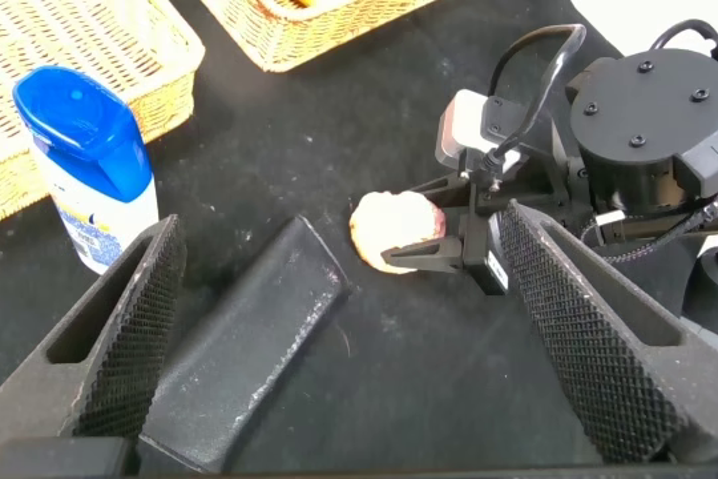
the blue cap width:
1.4 inches
